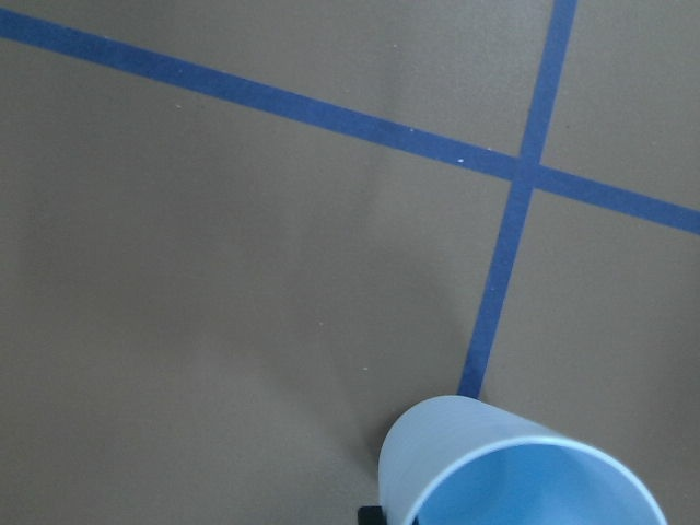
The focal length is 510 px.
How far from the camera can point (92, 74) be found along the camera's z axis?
7.36 inches

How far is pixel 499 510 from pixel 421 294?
9.6 centimetres

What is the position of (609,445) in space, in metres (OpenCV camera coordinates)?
(0.116, 0.081, 0.226)

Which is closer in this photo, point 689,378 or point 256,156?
point 256,156

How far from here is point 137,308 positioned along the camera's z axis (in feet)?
0.640

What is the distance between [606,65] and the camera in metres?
0.213

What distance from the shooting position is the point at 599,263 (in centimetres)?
21.9

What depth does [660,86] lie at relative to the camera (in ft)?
0.713

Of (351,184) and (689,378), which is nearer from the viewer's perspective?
(351,184)

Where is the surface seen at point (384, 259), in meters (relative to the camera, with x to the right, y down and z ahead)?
(0.014, -0.002, 0.207)

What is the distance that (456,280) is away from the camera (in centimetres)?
21.1

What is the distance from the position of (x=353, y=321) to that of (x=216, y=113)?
0.319 feet

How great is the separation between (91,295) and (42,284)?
0.059 feet

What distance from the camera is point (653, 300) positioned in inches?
8.83

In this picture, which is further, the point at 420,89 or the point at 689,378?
the point at 689,378

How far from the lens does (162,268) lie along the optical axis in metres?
0.195

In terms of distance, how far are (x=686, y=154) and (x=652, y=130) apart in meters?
0.020

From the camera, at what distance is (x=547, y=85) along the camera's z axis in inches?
8.29

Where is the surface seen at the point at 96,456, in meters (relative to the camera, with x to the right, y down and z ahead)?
(-0.098, 0.075, 0.197)

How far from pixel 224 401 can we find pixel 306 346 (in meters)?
0.039

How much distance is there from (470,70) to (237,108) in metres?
0.095
